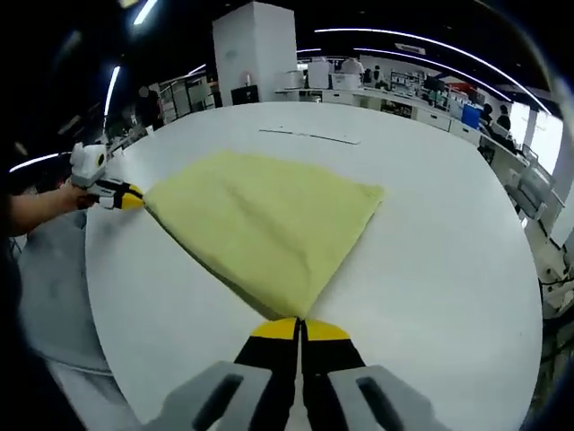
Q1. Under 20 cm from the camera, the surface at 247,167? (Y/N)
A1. N

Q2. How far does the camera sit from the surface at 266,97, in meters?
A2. 2.281 m

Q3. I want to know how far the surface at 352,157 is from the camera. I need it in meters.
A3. 0.330 m

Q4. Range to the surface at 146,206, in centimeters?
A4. 26.7 cm

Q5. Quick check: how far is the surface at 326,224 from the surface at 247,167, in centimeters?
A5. 19.3 cm

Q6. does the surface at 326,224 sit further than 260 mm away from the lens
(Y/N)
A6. N

